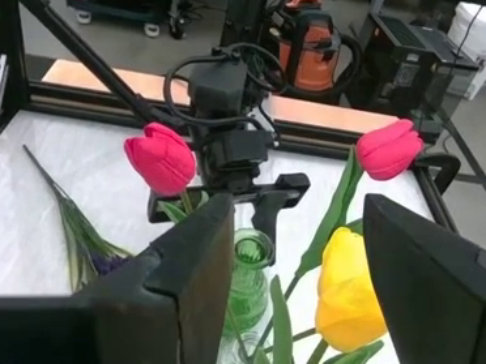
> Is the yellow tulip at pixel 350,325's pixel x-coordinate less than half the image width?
no
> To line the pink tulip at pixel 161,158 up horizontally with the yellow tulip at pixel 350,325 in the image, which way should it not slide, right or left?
left
